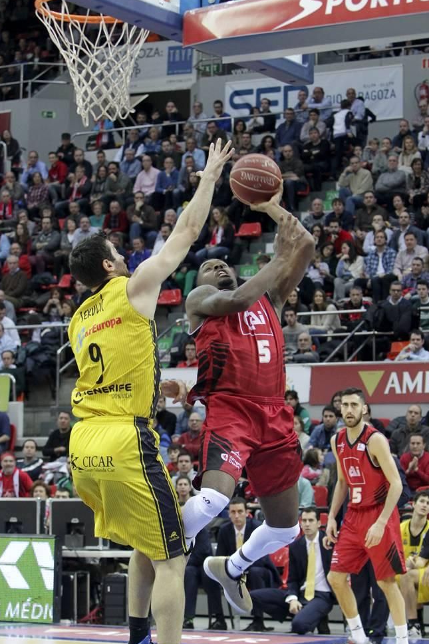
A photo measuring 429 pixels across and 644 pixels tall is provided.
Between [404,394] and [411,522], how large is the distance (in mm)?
3349

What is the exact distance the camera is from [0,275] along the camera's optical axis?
20.3 meters

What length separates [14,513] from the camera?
13259mm

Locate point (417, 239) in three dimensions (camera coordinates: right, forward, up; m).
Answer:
(2.80, 16.56, 1.14)

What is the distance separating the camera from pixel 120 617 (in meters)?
12.5

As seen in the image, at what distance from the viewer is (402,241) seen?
16.7 metres

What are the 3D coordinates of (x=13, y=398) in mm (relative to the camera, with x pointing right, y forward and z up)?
(-2991, 17862, -1144)

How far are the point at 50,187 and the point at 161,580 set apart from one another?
56.2ft

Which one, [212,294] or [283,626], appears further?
[283,626]

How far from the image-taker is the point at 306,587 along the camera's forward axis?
1167cm

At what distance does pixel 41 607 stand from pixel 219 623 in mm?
1874

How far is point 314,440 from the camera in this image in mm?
14217

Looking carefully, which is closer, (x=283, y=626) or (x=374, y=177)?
(x=283, y=626)

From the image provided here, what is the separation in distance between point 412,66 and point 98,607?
1207 cm

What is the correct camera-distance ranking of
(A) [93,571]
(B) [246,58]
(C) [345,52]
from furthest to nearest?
(C) [345,52], (A) [93,571], (B) [246,58]

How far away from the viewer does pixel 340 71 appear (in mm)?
21577

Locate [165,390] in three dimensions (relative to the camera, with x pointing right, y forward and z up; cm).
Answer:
(-27, 664, -38)

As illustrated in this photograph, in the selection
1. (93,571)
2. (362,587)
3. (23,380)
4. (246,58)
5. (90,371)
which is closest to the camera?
(90,371)

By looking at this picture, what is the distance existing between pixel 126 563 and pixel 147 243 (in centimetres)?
683

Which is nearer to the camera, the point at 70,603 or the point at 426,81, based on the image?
the point at 70,603

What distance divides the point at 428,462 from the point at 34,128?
48.3 feet

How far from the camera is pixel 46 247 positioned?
20273mm

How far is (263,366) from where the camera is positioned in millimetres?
6575
